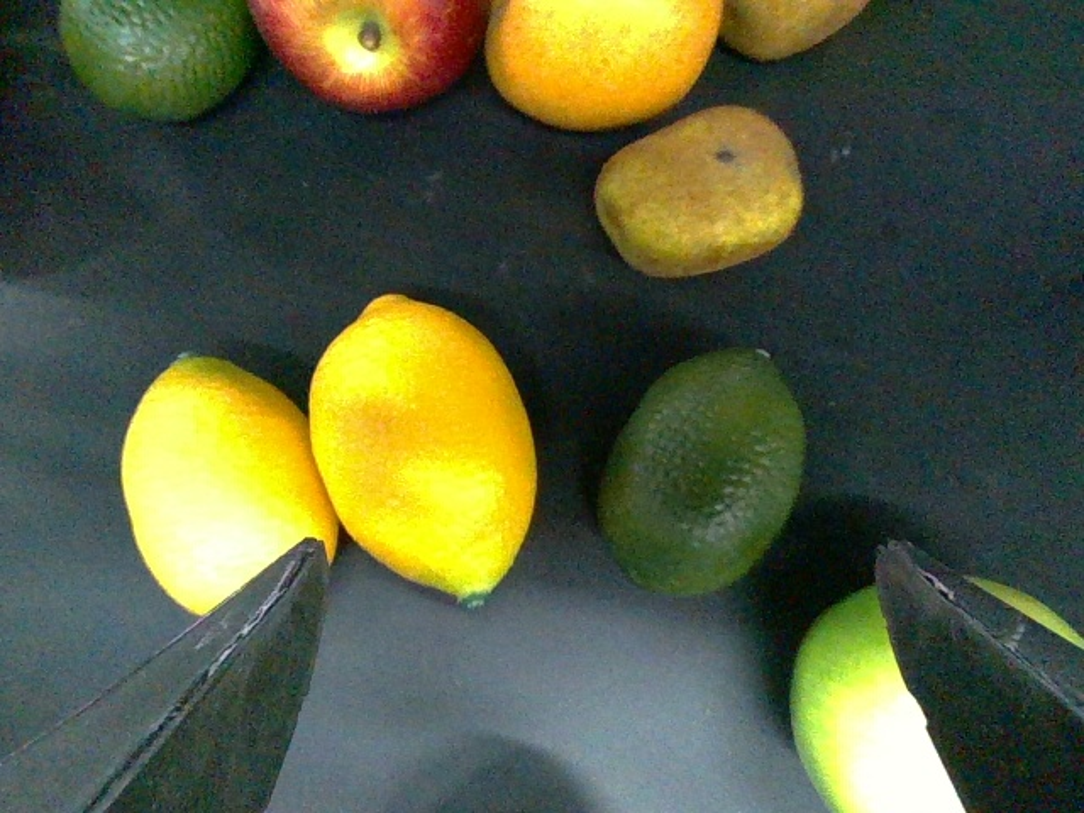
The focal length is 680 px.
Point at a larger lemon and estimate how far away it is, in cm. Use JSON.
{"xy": [420, 444], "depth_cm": 18.9}
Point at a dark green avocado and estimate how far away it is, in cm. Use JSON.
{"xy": [703, 470], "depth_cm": 19.1}
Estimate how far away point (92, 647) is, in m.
0.224
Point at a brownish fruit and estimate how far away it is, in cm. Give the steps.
Location: (698, 190)
Edges: (612, 241), (793, 151)
Apparent size = √((793 - 612)² + (241 - 151)²) = 202 px
Actual size ≈ 6.8 cm
Depth = focal length · actual size / apparent size = 680 · 6.8 / 202 = 22.9 cm
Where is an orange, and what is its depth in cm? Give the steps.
Location: (602, 51)
Edges: (486, 66), (705, 66)
Apparent size = 705 - 486 = 219 px
Actual size ≈ 7.9 cm
Depth = focal length · actual size / apparent size = 680 · 7.9 / 219 = 24.5 cm
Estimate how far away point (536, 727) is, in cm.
22.3
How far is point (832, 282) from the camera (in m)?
0.270
